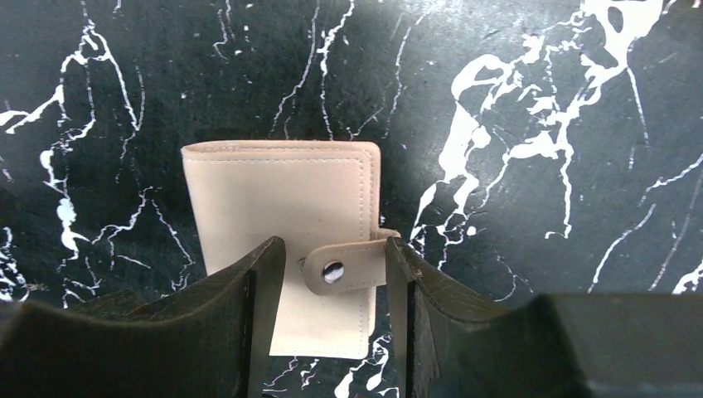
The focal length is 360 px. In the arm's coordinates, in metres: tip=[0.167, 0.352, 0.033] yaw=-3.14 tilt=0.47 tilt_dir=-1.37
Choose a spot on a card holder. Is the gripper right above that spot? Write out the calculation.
Card holder: at (291, 190)
Spot straight below the gripper: (333, 245)
Offset right in the picture ≈ -0.015 m
Offset up in the picture ≈ 0.025 m
Picture right, in the arm's axes = (cos(yaw), sin(yaw)) = (cos(-3.14), sin(-3.14)) = (-1.000, -0.002)
Picture up, in the arm's axes = (-sin(yaw), cos(yaw)) = (0.002, -1.000)
Move = offset right × picture right + offset up × picture up = -0.015 × (-1.000, -0.002) + 0.025 × (0.002, -1.000) = (0.015, -0.025) m
Goal = tip + move = (0.167, 0.352) + (0.015, -0.025) = (0.182, 0.327) m
Distance to move = √(0.015² + (-0.025)²) = 0.029 m
Lined up (within 0.02 m)? 0.029 ≥ 0.02, so no
